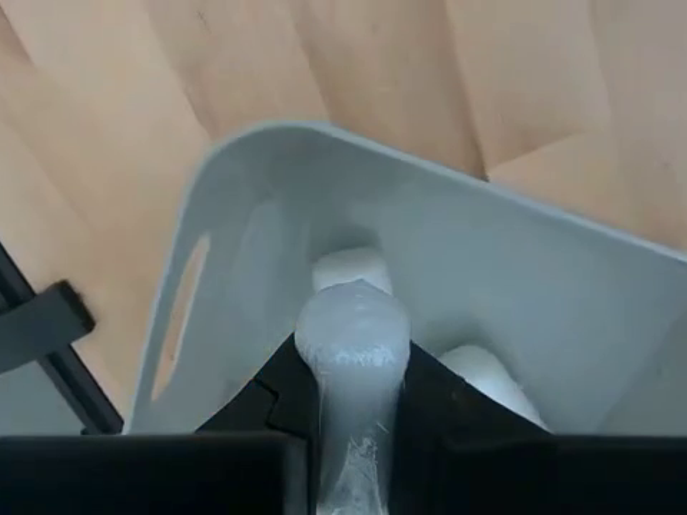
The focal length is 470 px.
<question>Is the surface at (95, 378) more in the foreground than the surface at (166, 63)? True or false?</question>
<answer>False.</answer>
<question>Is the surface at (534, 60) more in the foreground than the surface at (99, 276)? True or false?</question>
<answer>True.</answer>
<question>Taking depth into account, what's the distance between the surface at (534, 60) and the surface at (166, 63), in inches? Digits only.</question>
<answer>5.3</answer>
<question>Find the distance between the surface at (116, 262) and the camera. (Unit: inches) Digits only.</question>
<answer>7.8</answer>
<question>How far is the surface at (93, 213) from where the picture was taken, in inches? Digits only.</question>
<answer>7.5</answer>
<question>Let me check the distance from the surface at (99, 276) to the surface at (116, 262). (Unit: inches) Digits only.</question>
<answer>0.5</answer>
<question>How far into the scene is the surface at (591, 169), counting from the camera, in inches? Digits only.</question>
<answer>7.2</answer>
